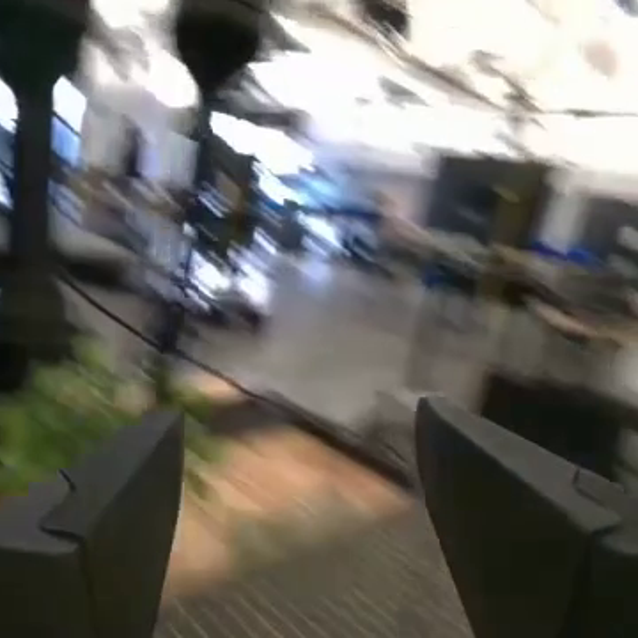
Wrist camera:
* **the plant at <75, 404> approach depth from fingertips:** 23.9 centimetres
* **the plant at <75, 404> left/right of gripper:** Left
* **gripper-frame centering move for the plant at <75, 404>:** Left 12.6 centimetres, down 12.8 centimetres
